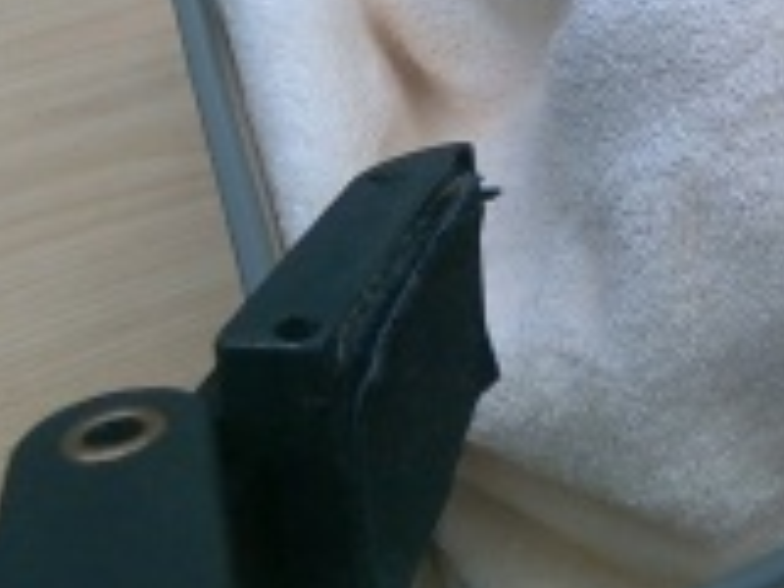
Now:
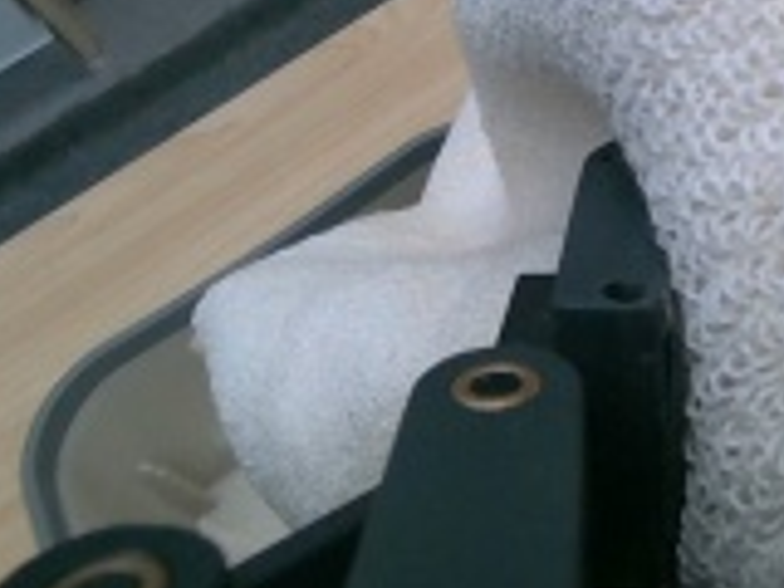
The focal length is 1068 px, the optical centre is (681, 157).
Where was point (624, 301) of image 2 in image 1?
on the gripper
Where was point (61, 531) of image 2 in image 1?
out of view
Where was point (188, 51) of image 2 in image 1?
out of view
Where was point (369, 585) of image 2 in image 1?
on the gripper
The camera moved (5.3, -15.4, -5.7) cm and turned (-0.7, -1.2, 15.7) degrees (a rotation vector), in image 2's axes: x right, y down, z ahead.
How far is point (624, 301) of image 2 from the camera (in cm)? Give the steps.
Match in image 1: it moves with the camera, so can't triangulate
Depth ≈ 8.1 cm
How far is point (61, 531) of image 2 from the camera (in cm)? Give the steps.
Match in image 1: out of view, so can't triangulate
Depth ≈ 32.6 cm
